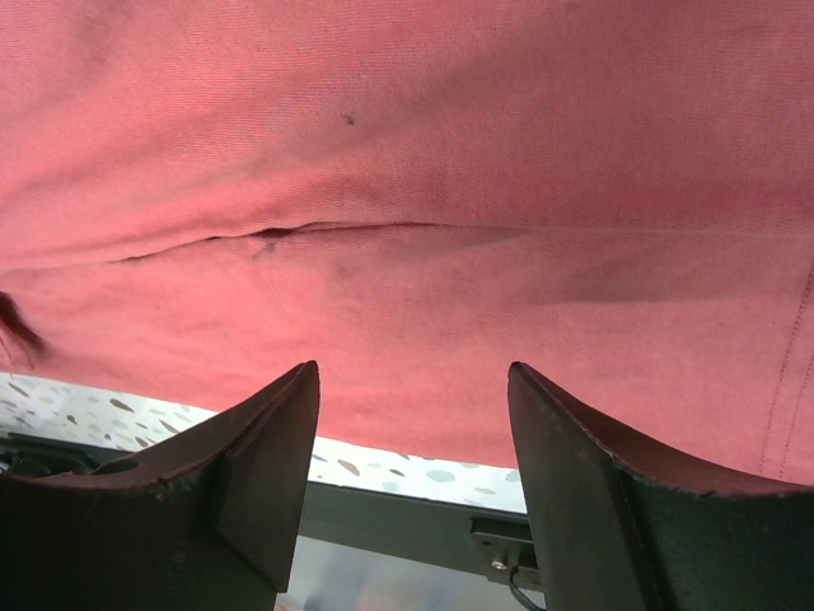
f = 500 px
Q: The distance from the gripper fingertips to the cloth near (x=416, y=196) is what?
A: Straight-line range from the fingertips to the cloth near (x=416, y=196): 5.2 centimetres.
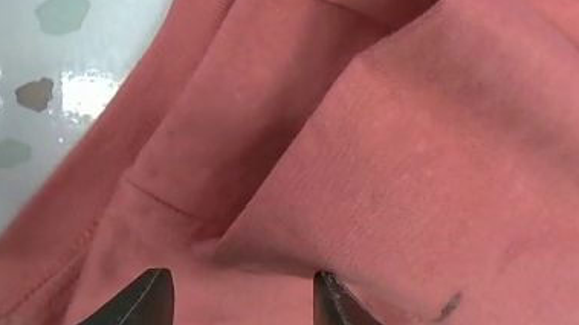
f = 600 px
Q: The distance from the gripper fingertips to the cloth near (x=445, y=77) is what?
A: Straight-line range from the fingertips to the cloth near (x=445, y=77): 6.9 centimetres.
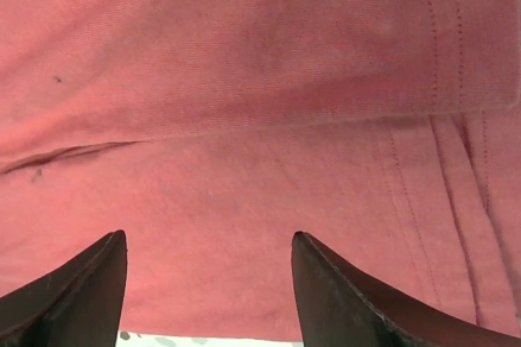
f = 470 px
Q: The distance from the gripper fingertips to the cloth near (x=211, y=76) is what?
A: Straight-line range from the fingertips to the cloth near (x=211, y=76): 6.4 centimetres.
